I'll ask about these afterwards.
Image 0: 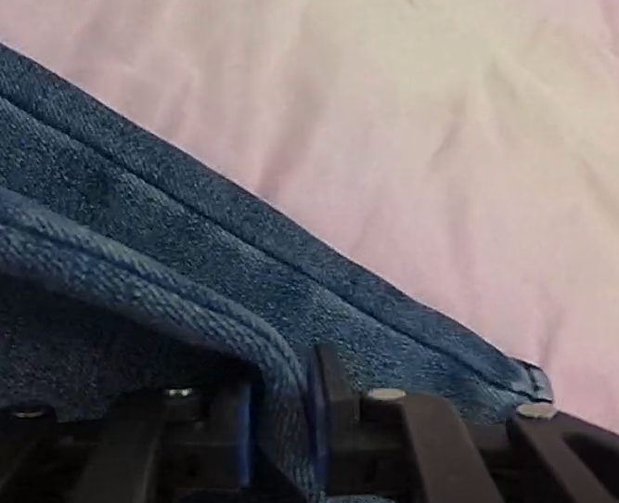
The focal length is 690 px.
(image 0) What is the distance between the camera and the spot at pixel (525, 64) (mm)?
285 mm
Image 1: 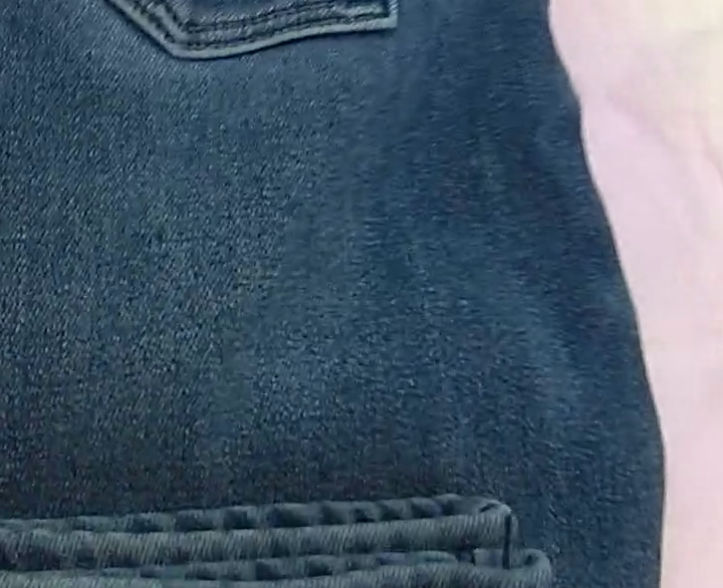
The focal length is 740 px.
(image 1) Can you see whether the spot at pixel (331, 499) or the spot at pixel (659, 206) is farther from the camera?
the spot at pixel (659, 206)
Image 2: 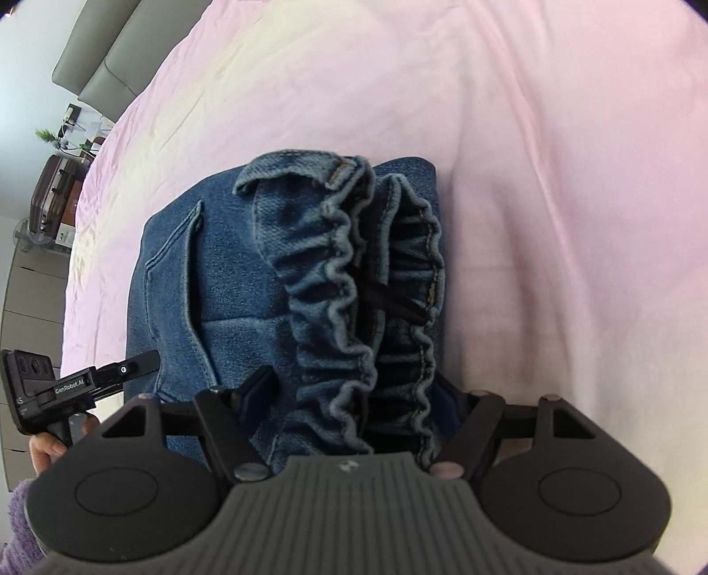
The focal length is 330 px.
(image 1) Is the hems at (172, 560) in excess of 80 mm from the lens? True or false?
true
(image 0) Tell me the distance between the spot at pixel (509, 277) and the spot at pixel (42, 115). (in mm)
169 mm
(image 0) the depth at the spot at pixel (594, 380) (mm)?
249 mm
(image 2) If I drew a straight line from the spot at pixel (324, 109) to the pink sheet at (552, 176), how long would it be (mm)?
172 mm
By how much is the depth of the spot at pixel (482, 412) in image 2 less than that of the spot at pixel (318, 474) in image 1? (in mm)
81 mm
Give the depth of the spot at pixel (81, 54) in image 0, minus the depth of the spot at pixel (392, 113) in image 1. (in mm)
-38 mm
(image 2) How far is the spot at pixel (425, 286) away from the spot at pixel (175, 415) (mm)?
93 mm
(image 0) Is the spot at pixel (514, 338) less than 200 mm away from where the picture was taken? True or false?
false
